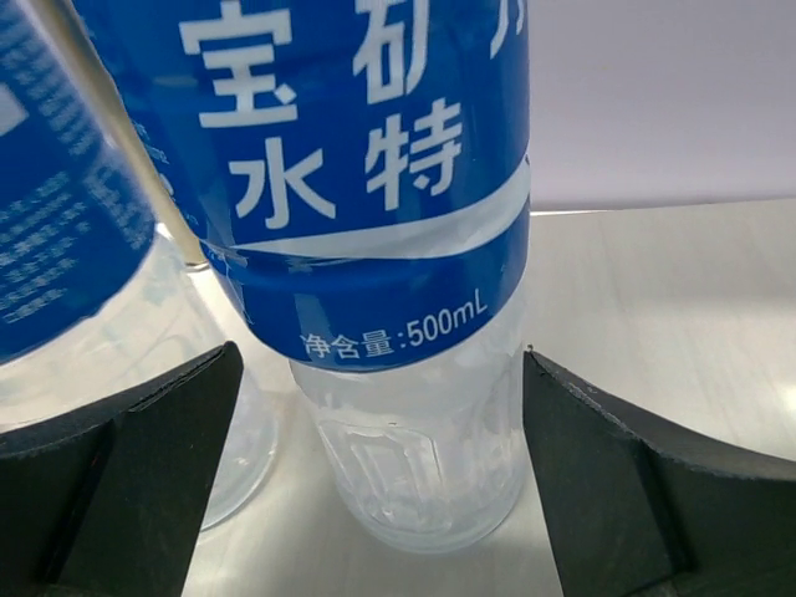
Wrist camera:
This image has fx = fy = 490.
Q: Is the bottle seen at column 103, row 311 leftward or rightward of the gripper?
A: Left.
